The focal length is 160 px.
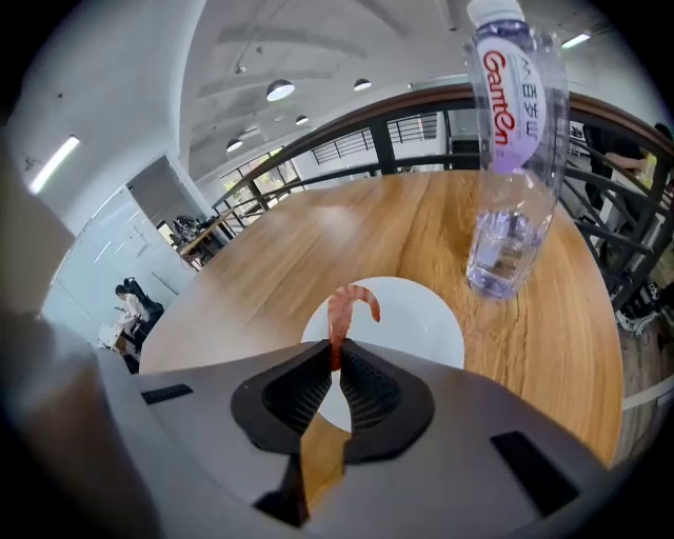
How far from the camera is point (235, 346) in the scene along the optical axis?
21.0 centimetres

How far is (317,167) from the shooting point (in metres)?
6.650

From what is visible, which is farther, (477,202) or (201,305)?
(201,305)

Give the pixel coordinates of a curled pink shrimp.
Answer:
(345, 307)

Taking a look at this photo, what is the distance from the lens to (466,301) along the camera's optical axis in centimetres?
13.7

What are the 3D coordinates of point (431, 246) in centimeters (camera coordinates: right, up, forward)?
(13.0, 2.7, 20.3)

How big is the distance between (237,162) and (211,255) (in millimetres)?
3229

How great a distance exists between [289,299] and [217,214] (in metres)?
3.183

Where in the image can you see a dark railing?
(591, 116)

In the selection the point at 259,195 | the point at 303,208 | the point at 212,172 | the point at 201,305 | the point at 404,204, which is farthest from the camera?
the point at 212,172

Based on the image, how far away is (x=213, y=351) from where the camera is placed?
21.9cm

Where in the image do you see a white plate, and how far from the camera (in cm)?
(427, 328), 13.1 cm

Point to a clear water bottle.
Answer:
(511, 159)

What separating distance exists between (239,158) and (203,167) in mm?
1181

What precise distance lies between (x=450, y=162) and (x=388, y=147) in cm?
23.6

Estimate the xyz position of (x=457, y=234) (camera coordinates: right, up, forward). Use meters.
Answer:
(0.173, 0.047, 0.198)

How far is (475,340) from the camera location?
0.110 metres

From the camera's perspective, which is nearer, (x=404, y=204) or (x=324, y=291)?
(x=324, y=291)

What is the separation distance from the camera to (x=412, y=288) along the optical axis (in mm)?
154

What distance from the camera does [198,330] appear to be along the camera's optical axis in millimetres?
277

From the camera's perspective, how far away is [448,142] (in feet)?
9.072
